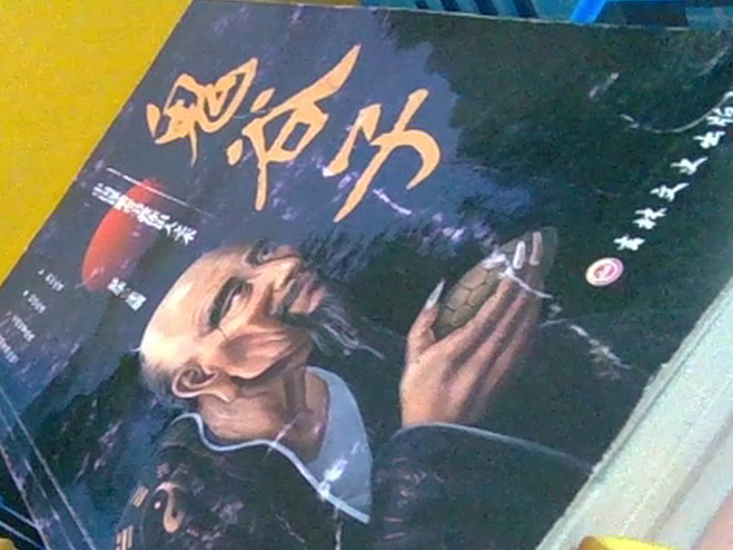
- what depth is the spot at pixel (136, 272) at
Measure in cm.
- 18.8 centimetres
- Is the spot at pixel (310, 136) set back farther from the camera than the spot at pixel (422, 148)? Return a boolean.
- True
- the spot at pixel (67, 125) vs the spot at pixel (279, 33), which is further away
- The spot at pixel (67, 125)
- Looking at this photo, what's the depth of the spot at pixel (590, 218) in cm?
- 11.7 centimetres
- I want to know how far the spot at pixel (697, 58) is from the camera. Measure in cm.
- 12.6 centimetres
- How far would I have to move to get from the spot at pixel (310, 136) to the spot at pixel (279, 33) in a straight line in cm?
- 5.3 centimetres
- How far apart, point to point, are the spot at pixel (67, 125) and the spot at pixel (590, 218) in cm?
- 19.3 centimetres
